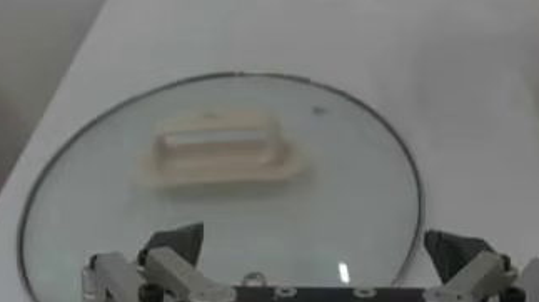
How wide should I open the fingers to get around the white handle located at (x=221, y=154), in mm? Probably around 50 millimeters.
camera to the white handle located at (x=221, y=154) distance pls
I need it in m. The depth is 0.376 meters.
